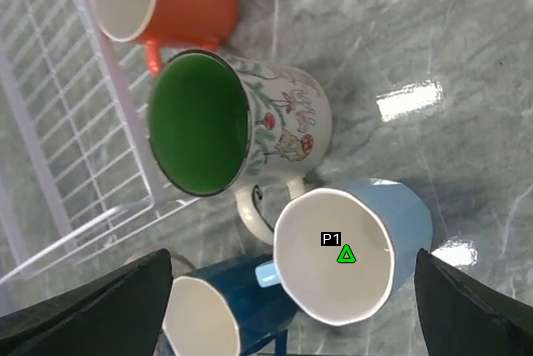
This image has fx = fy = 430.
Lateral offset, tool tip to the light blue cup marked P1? Maybe 33 mm right.
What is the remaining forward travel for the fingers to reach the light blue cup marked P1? 86 mm forward.
